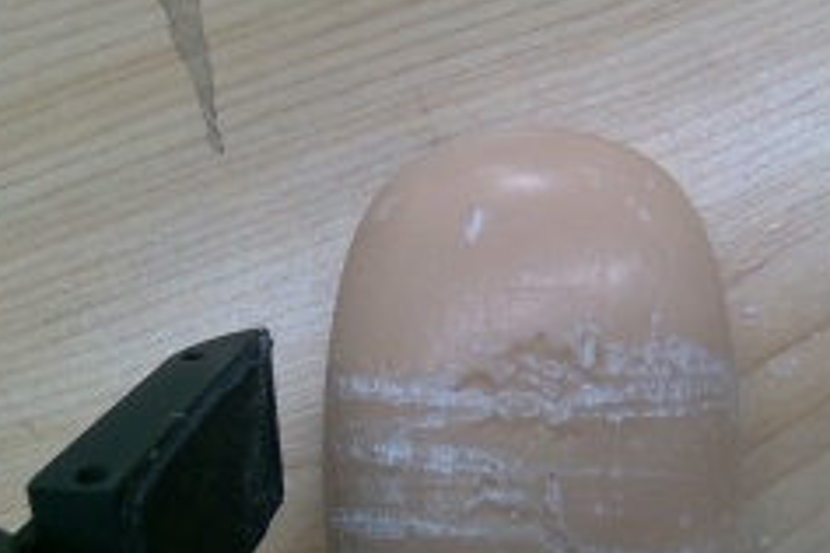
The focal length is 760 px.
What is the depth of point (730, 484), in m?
0.10
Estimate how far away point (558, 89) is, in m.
0.13
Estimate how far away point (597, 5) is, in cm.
12.8
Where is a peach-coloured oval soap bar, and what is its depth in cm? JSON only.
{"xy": [537, 435], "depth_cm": 9.8}
